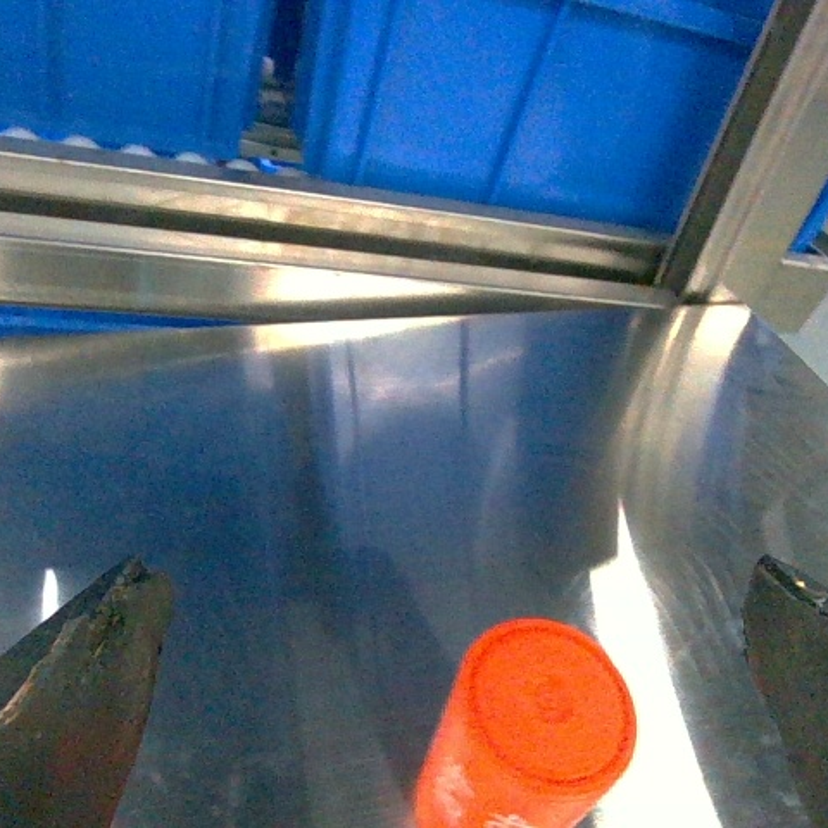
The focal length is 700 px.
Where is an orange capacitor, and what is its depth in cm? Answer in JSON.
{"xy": [533, 742], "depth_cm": 17.0}
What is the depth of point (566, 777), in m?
0.16
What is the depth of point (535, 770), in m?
0.17
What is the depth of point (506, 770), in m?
0.17
